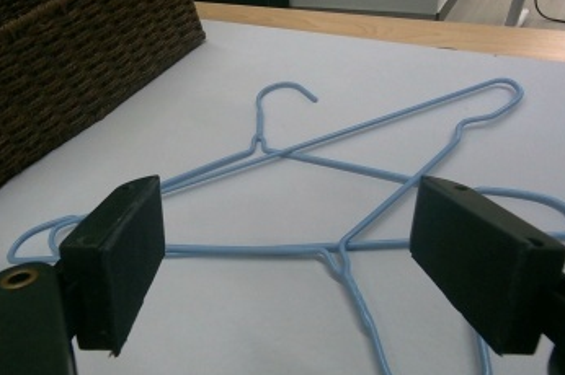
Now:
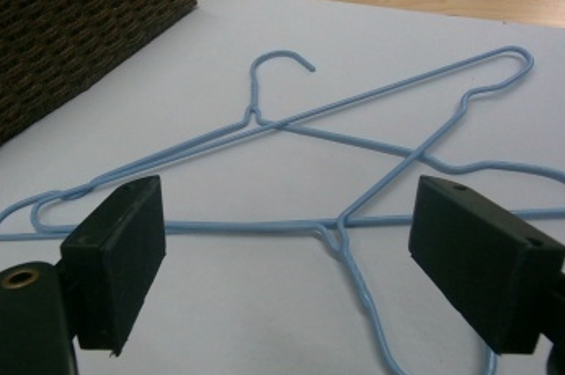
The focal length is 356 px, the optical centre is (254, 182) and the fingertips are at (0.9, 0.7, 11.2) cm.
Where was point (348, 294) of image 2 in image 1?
[350, 315]
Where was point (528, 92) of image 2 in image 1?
[519, 121]
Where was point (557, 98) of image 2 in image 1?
[546, 127]
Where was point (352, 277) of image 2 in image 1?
[353, 298]
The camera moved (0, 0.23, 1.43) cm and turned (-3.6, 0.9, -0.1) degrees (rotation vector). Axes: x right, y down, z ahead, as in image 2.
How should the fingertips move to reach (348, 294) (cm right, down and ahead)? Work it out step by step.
In image 1: (350, 315)
Lens distortion: small
Without the rotation = (350, 315) rotated by (3.6, -0.9, 0.1) degrees = (342, 290)
Disparity in x = 342 − 348 = -6 px, too small to triangulate
Depth ≈ 18.9 cm
Right of the camera = (x − centre x) × depth ÷ focal length = (348 − 254) × 18.9 ÷ 356 = 5.0 cm
Down from the camera = (y − centre y) × depth ÷ focal length = (294 − 182) × 18.9 ÷ 356 = 5.9 cm
From the fingertips = (right, down, depth) − fingertips = (5.0, 5.9, 18.9) − (0.9, 0.7, 11.2) = (4.1, 5.2, 7.7) cm
Would closing now pinch that exact spot? no
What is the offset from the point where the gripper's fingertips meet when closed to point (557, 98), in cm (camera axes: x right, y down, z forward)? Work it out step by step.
In image 1: (546, 127)
Lens distortion: small
Without the rotation = (546, 127) rotated by (3.6, -0.9, 0.1) degrees = (540, 105)
Disparity in x = 540 − 557 = -17 px
Pixels from centre = 540 − 254 = 286 px
Depth = (focal length × move right − pixels from centre × move ahead) ÷ disparity = (356 × 0 − 286 × 1.43) ÷ (-17) = (0 − 408.98) ÷ (-17) = -408.98 ÷ (-17) = 24.1 cm
Right of the camera ≈ 20.8 cm
Down from the camera ≈ -5.7 cm
From the fingertips = (right, down, depth) − fingertips = (20.8, -5.7, 24.1) − (0.9, 0.7, 11.2) = (19.9, -6.4, 12.9) cm
Would closing now pinch that exact spot? no
